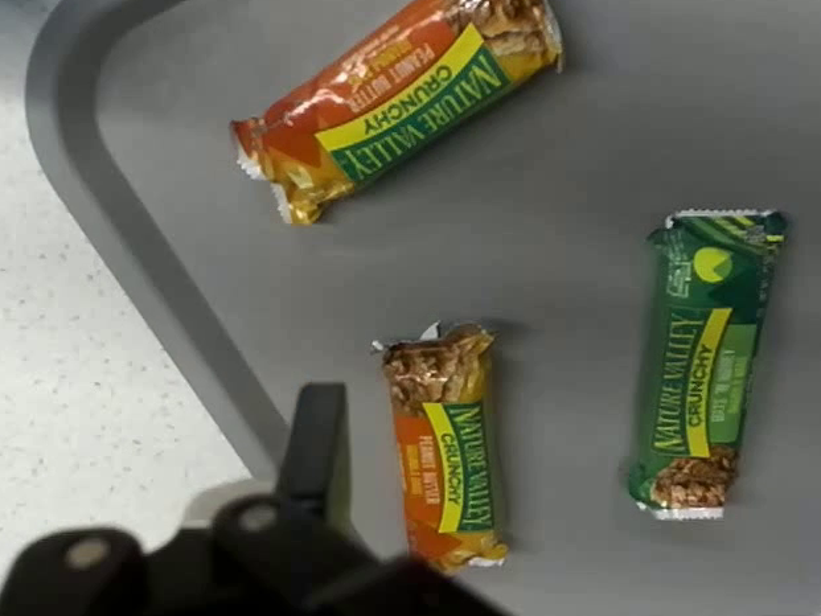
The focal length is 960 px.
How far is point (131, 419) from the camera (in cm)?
42.1
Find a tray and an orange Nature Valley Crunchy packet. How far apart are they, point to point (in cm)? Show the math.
Tray: pixel (750, 89), depth: about 35.3 cm
Orange Nature Valley Crunchy packet: pixel (467, 42), depth: about 32.3 cm
Offset across the image: about 10.5 cm
Depth offset = 35.3 - 32.3 = 3.0 cm
Total distance = sqrt(offset across the image^2 + depth offset^2) = sqrt(10.5^2 + 3.0^2) = 10.9 cm
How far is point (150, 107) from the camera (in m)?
0.358
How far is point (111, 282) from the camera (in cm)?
39.2
